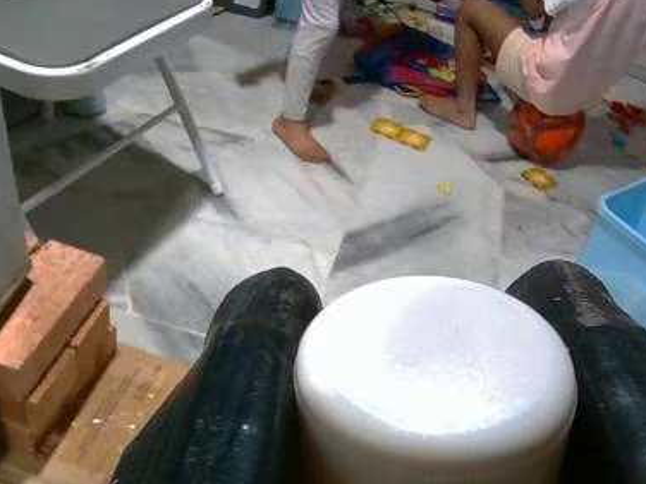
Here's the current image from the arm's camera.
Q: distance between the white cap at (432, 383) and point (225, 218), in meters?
Around 1.258 m.
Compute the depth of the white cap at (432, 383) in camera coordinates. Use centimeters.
Around 6.4 cm.
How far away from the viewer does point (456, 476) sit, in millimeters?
Around 61 mm.
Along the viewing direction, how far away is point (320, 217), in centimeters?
Around 136.3 cm.
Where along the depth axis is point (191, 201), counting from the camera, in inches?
Around 51.9 in.
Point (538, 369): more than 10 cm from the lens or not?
No.
